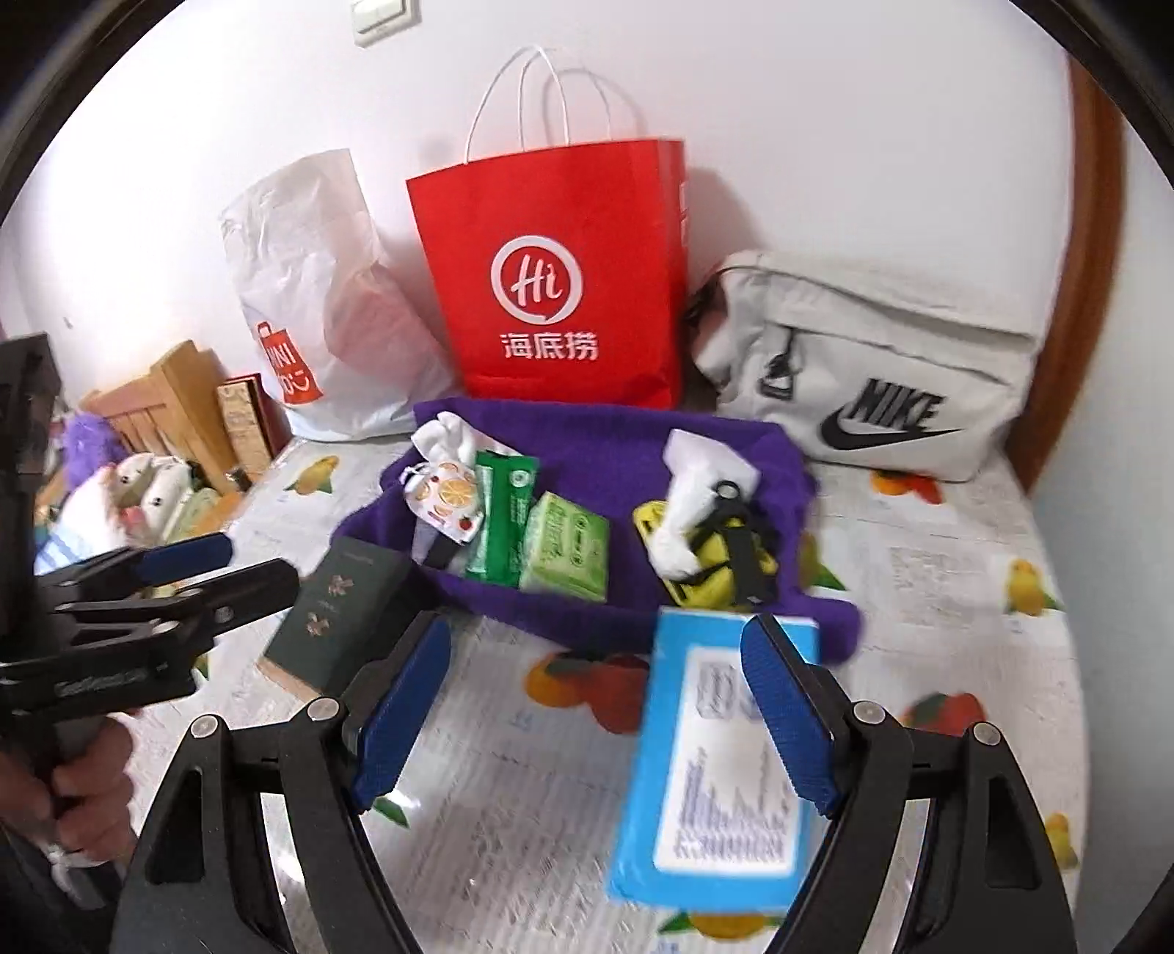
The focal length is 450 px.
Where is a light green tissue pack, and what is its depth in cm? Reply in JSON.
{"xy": [564, 555], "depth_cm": 29.1}
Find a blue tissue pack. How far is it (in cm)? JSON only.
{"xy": [715, 826], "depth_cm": 15.7}
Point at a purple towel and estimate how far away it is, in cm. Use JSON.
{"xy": [596, 455], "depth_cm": 41.6}
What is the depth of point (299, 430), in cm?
49.0
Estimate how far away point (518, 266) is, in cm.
35.1
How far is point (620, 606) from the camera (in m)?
0.302
